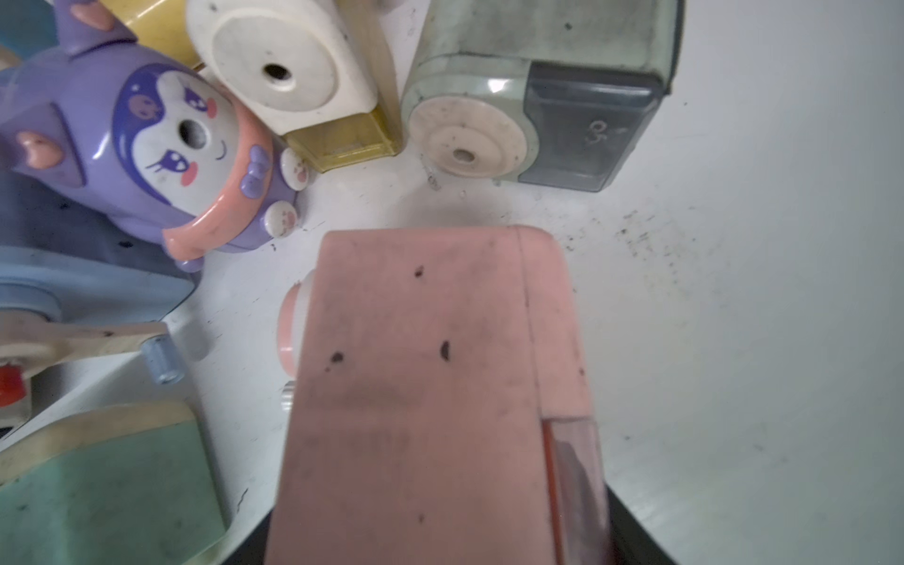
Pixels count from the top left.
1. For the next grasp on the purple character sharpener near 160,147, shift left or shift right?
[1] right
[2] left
2
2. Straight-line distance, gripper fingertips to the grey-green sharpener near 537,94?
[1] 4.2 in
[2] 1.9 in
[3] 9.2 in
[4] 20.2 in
1
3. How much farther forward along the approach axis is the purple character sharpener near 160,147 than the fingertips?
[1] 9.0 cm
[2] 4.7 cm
2
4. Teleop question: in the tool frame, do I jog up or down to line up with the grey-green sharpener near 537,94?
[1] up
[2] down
1
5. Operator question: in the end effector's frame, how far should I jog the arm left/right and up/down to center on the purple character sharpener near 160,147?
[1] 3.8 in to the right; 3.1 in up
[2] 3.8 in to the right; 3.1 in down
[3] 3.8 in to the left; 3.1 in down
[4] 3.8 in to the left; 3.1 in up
4
